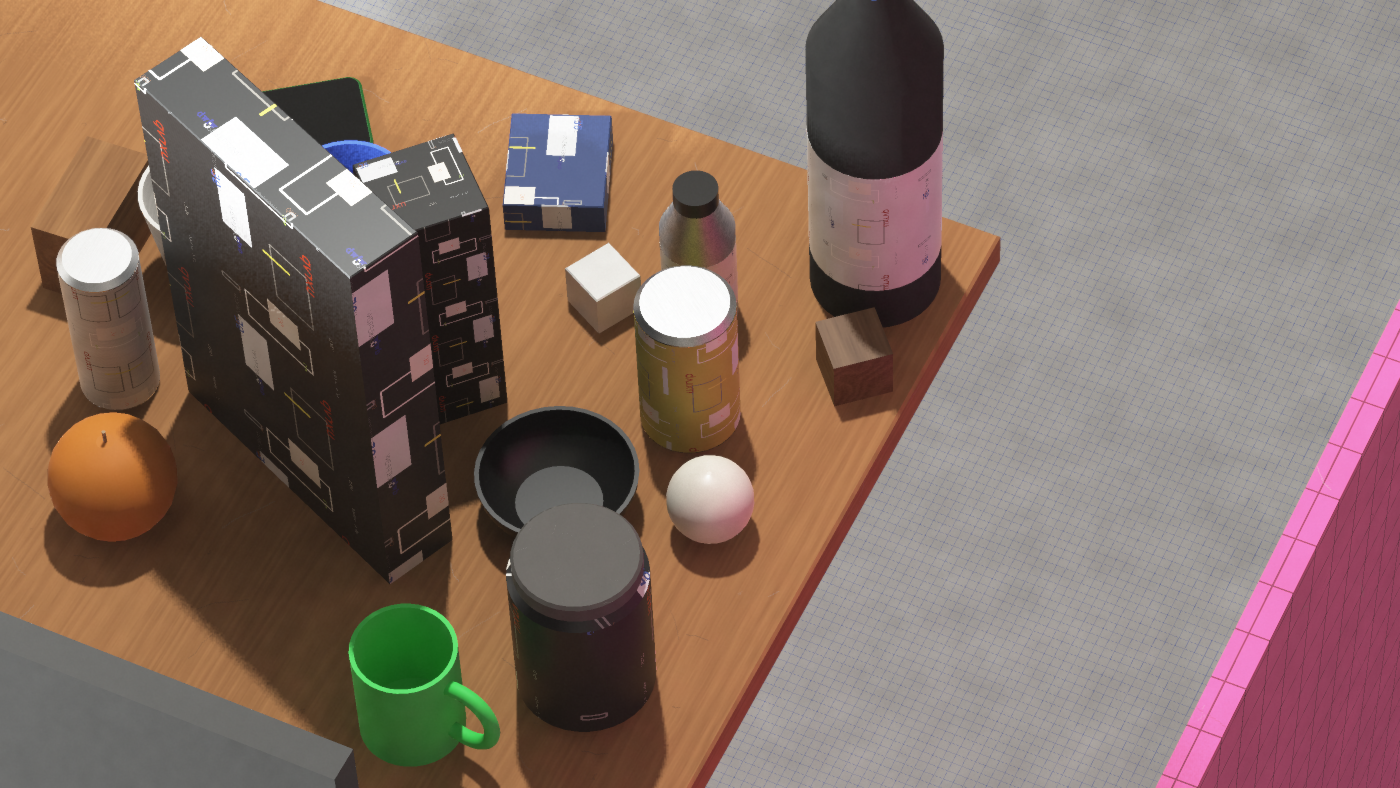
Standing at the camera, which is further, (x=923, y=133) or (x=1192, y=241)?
(x=1192, y=241)

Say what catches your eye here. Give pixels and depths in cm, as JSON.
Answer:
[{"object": "jar", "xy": [581, 617], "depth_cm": 320.7}, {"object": "box", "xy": [558, 172], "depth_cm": 354.9}]

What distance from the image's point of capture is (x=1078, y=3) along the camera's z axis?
4.844m

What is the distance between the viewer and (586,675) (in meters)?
3.251

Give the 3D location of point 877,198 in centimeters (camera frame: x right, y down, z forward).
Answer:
(11.4, -12.6, 338.8)

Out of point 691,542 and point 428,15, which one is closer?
point 691,542

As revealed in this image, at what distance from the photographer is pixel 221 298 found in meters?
3.326

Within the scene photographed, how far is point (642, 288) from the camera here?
3367mm

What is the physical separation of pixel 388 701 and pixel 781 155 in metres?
1.580

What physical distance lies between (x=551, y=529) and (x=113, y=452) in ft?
1.019

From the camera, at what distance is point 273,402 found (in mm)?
3359

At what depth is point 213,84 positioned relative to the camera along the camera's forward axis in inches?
126.90

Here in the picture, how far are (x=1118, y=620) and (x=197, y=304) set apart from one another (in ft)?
4.194

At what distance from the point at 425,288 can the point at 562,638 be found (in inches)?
10.42

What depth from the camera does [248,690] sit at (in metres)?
3.334

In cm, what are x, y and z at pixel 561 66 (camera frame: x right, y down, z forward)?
(-12.7, -30.0, 481.6)

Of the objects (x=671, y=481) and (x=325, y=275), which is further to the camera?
(x=671, y=481)

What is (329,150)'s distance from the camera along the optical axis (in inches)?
136.15
